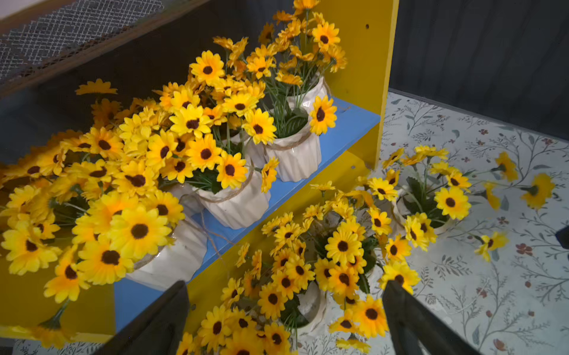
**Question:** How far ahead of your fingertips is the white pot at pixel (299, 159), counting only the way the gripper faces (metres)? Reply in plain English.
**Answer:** The along-axis distance from the fingertips to the white pot at pixel (299, 159) works out to 0.198 m.

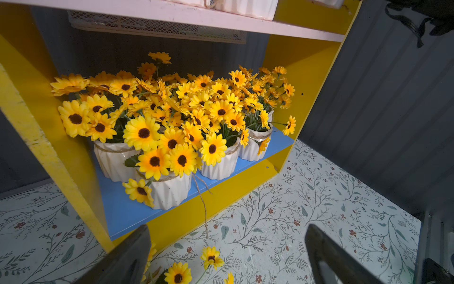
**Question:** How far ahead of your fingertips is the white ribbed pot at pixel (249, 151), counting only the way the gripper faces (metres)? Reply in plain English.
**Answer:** The along-axis distance from the fingertips to the white ribbed pot at pixel (249, 151) works out to 0.262 m.

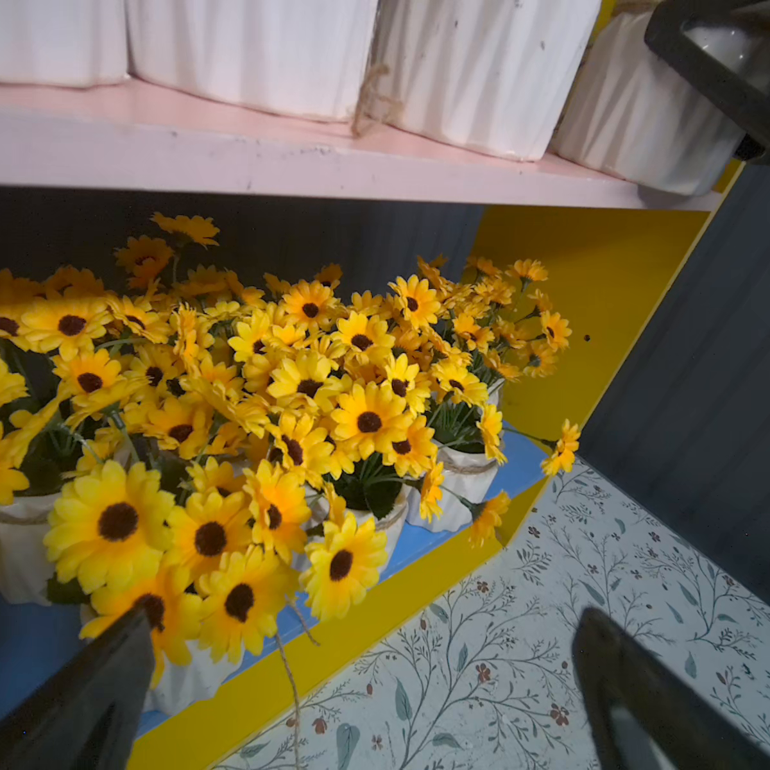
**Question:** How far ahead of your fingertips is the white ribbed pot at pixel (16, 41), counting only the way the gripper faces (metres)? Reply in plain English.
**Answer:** The along-axis distance from the fingertips to the white ribbed pot at pixel (16, 41) works out to 0.042 m.

